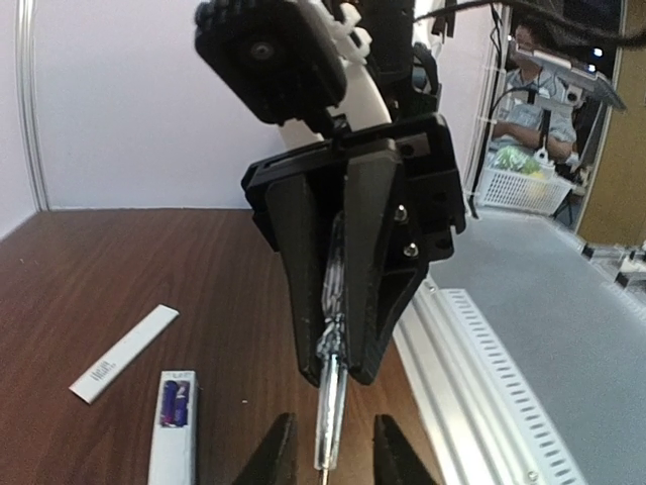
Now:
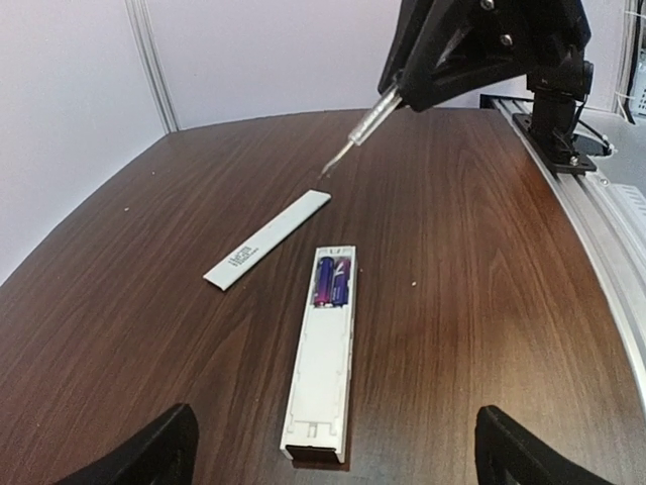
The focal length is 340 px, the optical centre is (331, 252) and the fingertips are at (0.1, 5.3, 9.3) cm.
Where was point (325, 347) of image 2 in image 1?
[171, 461]
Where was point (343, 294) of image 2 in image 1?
[183, 416]
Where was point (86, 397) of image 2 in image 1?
out of view
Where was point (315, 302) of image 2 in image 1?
[161, 422]
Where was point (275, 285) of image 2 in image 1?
[130, 400]
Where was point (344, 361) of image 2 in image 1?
[187, 472]
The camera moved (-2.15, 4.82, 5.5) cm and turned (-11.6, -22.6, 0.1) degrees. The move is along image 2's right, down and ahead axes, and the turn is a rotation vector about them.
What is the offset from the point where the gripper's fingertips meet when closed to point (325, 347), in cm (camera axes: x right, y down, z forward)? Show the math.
Same point in image 1: (171, 461)
Lens distortion: too large to triangulate
Depth ≈ 18.5 cm
Right of the camera ≈ -0.4 cm
Down from the camera ≈ 5.3 cm
From the fingertips = (right, down, depth) − fingertips = (-0.4, 5.3, 18.5) − (0.1, 5.3, 9.3) = (-0.5, 0.0, 9.2) cm
Would closing now pinch that exact spot? no
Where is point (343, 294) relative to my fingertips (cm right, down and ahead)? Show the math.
Same point in image 1: (183, 416)
Lens distortion: too large to triangulate
Depth ≈ 21.5 cm
Right of the camera = (x − centre x) × depth / focal length = (343 − 331) × 21.5 / 340 = 0.8 cm
Down from the camera = (y − centre y) × depth / focal length = (294 − 252) × 21.5 / 340 = 2.7 cm
From the fingertips = (right, down, depth) − fingertips = (0.8, 2.7, 21.5) − (0.1, 5.3, 9.3) = (0.7, -2.6, 12.2) cm
Would closing now pinch that exact spot? no
